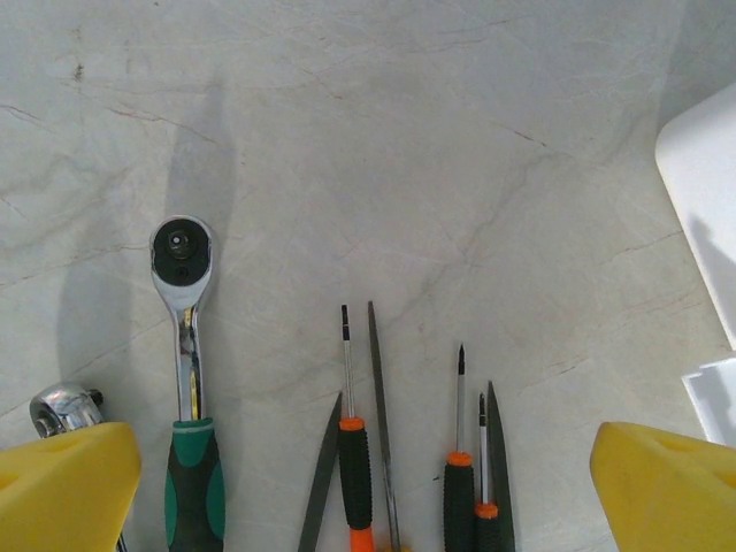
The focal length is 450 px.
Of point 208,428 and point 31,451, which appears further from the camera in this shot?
point 208,428

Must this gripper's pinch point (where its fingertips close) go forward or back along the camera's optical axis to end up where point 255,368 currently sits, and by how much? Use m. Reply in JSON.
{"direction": "forward", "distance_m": 0.112}

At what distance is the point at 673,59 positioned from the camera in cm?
22.8

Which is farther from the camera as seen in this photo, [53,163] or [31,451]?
[53,163]

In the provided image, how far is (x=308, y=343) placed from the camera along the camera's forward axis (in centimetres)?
20.7

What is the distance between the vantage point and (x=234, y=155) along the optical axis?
0.686ft

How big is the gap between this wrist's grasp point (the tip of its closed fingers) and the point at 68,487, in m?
0.05

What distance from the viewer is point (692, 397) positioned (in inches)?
8.60

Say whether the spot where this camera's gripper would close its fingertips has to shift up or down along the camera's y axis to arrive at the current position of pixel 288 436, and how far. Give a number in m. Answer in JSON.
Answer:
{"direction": "down", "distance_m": 0.037}

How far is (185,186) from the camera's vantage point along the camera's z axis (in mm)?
207

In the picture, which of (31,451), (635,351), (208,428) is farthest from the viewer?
(635,351)

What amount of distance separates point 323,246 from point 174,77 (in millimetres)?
106

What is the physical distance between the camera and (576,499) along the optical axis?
212mm

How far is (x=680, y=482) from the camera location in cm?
6.9

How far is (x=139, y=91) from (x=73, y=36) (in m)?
0.04

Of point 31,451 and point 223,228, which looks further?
point 223,228

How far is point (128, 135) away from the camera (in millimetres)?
206

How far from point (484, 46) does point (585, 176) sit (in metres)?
0.08

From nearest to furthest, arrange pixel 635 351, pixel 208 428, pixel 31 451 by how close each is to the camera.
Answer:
pixel 31 451
pixel 208 428
pixel 635 351

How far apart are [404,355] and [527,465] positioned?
7.8cm

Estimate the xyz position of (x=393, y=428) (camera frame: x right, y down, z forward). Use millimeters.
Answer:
(15, 70, 208)

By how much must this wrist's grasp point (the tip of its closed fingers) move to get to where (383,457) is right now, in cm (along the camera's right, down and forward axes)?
(0.9, 4.7, 11.2)

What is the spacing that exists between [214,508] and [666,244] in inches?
9.59

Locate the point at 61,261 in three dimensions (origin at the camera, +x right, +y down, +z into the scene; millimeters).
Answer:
(-135, -7, 201)

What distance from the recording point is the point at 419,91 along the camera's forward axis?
0.712 ft

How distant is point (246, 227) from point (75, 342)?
92mm

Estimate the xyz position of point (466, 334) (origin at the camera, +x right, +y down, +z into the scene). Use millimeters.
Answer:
(49, 27, 213)
